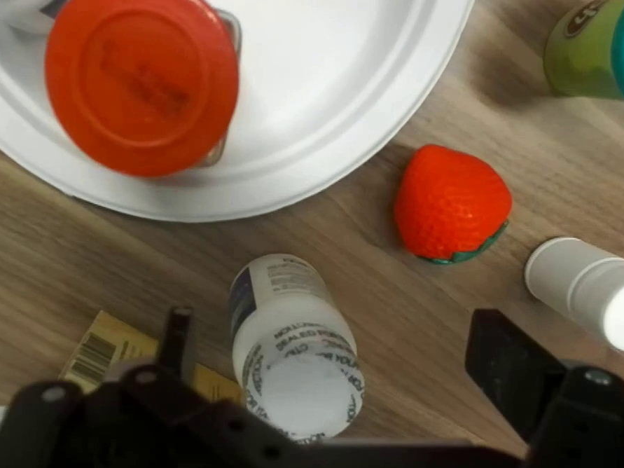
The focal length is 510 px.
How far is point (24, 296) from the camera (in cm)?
24.3
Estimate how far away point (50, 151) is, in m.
0.207
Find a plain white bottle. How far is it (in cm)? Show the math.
Position in the image: (601, 294)
Edges: (588, 332), (620, 257)
Size in the image = √((620 - 588)² + (332 - 257)²) = 82 px
True size ≈ 3.3 cm
Distance from the camera = focal length × true size / size in the image = 510 × 3.3 / 82 = 20.5 cm
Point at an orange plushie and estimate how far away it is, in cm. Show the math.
Position in the image: (451, 202)
Edges: (397, 190), (506, 226)
Size in the image = √((506 - 397)² + (226 - 190)²) = 115 px
True size ≈ 4.4 cm
Distance from the camera = focal length × true size / size in the image = 510 × 4.4 / 115 = 19.5 cm
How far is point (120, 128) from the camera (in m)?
0.117
